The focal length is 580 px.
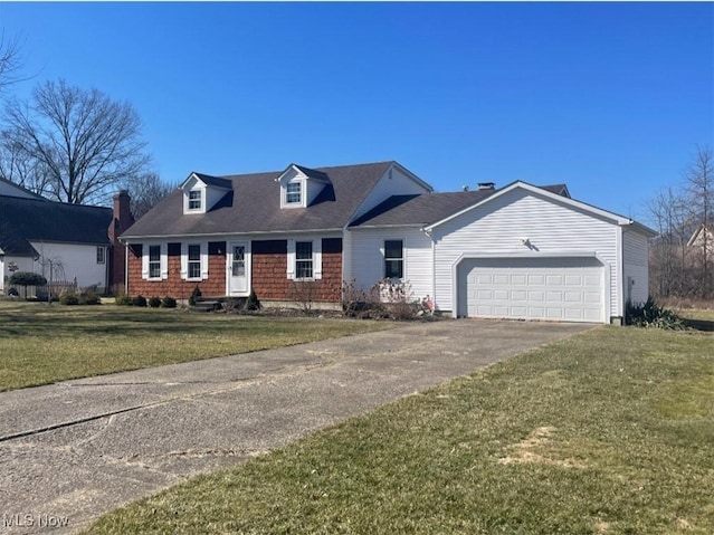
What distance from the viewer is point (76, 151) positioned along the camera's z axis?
5254cm

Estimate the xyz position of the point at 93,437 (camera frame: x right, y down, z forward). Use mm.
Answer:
(-2484, 1600, 5466)

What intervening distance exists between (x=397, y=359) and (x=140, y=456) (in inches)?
241

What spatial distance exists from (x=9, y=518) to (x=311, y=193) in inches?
838

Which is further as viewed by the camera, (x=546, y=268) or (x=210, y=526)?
(x=546, y=268)

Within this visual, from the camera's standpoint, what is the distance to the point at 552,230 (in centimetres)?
1788

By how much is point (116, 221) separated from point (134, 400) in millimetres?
31777

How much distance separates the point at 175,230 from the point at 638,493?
78.9ft

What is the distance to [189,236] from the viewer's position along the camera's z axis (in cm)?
2509

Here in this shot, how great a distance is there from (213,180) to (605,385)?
22.4m

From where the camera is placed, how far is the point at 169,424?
19.3 feet

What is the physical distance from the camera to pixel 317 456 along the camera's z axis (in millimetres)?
4793

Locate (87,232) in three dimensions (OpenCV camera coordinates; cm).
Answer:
(-1807, -233, 3895)

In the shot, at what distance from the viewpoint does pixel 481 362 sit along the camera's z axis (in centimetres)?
995

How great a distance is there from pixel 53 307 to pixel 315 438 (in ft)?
73.9

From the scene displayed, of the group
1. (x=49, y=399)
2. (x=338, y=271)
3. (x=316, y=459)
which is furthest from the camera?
(x=338, y=271)

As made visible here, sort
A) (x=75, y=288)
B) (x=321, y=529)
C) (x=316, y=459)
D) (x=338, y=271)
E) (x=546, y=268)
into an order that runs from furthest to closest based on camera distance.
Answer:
(x=75, y=288)
(x=338, y=271)
(x=546, y=268)
(x=316, y=459)
(x=321, y=529)

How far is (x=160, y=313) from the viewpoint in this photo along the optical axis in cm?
2154

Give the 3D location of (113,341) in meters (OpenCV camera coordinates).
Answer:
(-5.35, 1.62, 12.75)

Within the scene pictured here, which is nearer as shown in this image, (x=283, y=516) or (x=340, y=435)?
(x=283, y=516)

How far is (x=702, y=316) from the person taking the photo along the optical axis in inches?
896

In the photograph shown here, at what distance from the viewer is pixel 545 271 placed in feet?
59.6

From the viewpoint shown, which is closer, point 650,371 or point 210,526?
point 210,526
